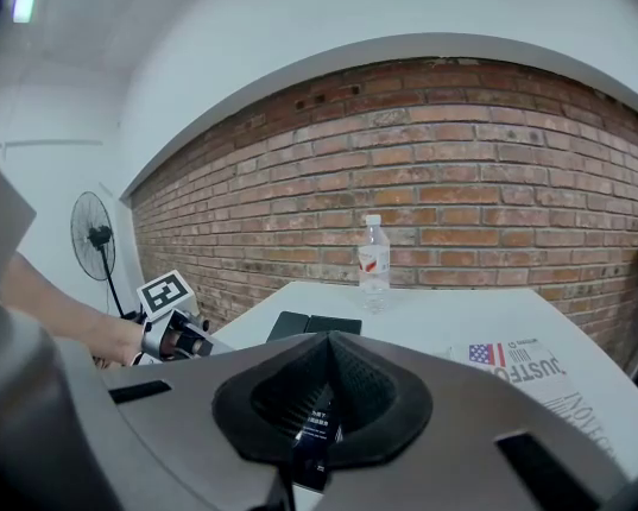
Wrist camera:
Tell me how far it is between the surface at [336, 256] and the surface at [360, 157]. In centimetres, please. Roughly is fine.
The 3D distance between the surface at [336, 256] and the surface at [360, 157] comes to 32 cm.
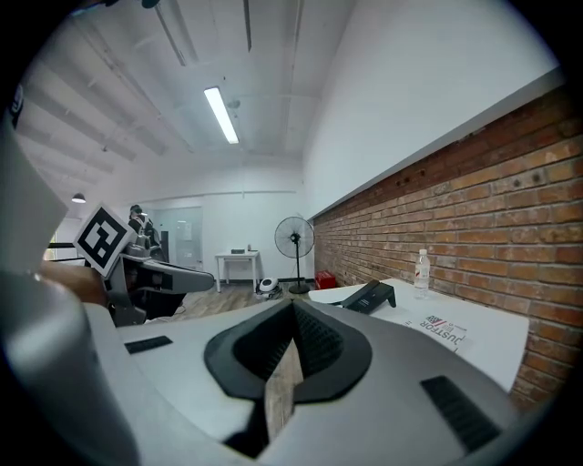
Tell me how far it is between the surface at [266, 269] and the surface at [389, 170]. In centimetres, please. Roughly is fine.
The 3D distance between the surface at [266, 269] and the surface at [389, 170] comes to 294 cm.
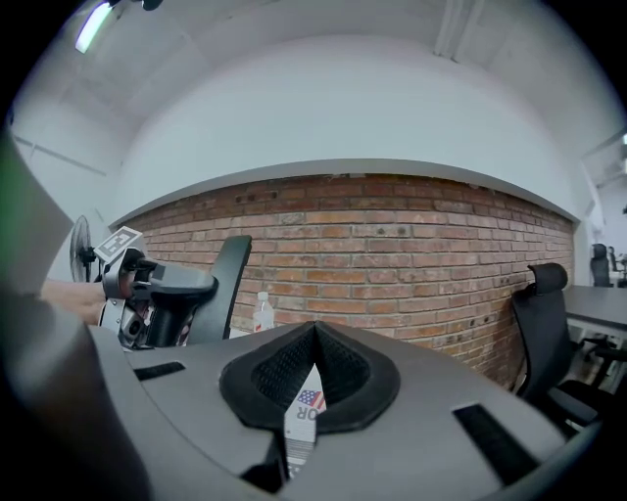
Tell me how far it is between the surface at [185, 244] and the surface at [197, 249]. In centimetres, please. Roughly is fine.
The 3D distance between the surface at [185, 244] and the surface at [197, 249] comes to 12 cm.
